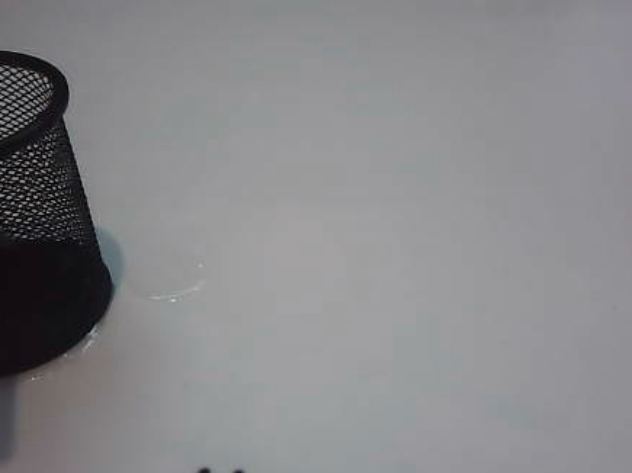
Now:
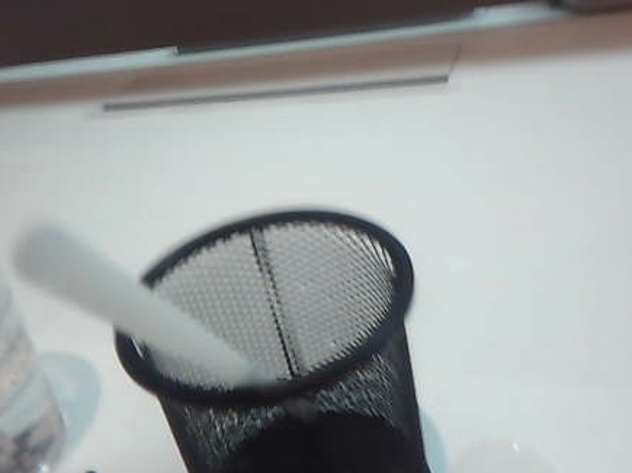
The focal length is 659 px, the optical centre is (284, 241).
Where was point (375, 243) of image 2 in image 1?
[43, 76]
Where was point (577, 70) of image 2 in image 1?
out of view
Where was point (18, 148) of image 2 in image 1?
out of view
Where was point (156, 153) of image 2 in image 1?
out of view
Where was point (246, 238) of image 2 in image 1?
out of view
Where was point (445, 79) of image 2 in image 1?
out of view
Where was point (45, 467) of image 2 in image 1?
out of view
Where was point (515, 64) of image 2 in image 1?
out of view
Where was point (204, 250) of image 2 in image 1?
out of view
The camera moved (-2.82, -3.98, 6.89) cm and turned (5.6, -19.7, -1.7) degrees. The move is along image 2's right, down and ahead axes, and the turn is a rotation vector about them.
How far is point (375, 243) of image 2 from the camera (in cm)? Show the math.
Match in image 1: (43, 76)
Lens distortion: small
Corrected for the turn = (43, 76) rotated by (-5.6, 19.7, 1.7) degrees = (285, 148)
Shift in y = 148 − 243 = -95 px
Pixels from centre = 148 − 241 = -93 px
Depth = (focal length × move down − pixels from centre × move ahead) ÷ shift = (659 × (-3.98) − (-93) × 6.89) ÷ (-95) = (-2622.82 − (-640.77)) ÷ (-95) = -1982.05 ÷ (-95) = 20.9 cm
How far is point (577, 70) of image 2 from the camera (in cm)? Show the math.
Match in image 1: out of view, so can't triangulate
Depth by eye ≈ 52.6 cm
